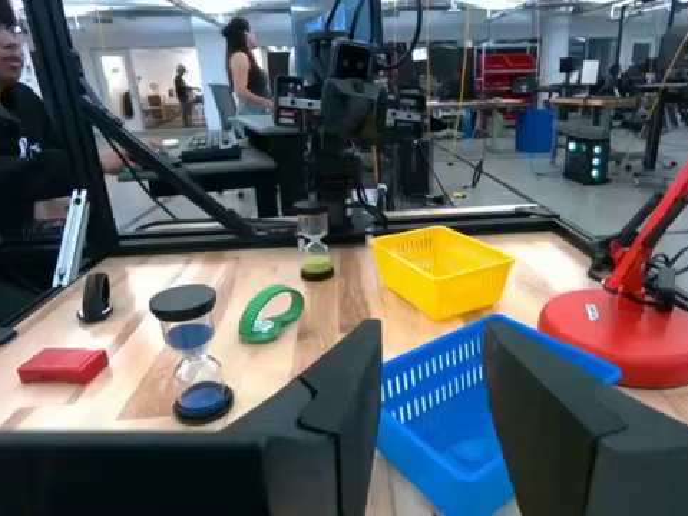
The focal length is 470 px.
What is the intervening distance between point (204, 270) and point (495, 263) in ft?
1.347

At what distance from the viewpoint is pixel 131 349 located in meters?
0.490

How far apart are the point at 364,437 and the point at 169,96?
4.522 metres

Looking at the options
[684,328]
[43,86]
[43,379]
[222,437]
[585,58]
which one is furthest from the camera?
[585,58]

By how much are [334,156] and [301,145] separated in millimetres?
537

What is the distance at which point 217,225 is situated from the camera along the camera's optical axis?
0.861 meters

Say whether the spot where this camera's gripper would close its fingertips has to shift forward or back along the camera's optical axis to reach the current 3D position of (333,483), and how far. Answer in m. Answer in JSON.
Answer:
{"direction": "back", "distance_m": 0.049}

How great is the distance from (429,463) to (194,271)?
1.674 feet

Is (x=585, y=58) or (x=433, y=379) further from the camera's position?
(x=585, y=58)

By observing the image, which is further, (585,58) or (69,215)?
(585,58)

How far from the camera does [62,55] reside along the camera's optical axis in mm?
669

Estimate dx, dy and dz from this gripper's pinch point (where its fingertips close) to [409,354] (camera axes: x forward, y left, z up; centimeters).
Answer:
(23.0, -2.7, -5.2)

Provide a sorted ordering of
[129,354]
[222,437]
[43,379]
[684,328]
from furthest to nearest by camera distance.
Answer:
[129,354], [43,379], [684,328], [222,437]

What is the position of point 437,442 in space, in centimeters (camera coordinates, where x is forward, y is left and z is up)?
(32.8, -6.8, -13.2)

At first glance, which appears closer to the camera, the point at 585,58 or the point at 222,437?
the point at 222,437

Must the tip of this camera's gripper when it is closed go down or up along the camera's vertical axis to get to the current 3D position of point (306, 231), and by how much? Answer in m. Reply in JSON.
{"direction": "up", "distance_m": 0.054}

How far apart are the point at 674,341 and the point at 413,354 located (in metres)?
0.237

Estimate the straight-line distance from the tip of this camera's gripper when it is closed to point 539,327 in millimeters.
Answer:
378

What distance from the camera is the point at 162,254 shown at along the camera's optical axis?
2.527 ft

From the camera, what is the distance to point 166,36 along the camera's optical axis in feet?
12.775

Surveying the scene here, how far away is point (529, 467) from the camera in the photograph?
0.076m

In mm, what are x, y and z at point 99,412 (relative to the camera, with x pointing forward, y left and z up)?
(397, 198, -126)

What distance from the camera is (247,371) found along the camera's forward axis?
1.430 feet

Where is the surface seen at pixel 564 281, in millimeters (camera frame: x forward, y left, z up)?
(568, -280, -30)

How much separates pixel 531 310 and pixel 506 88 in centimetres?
429.6

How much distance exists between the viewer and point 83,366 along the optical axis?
43.8cm

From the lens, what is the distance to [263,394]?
1.315 ft
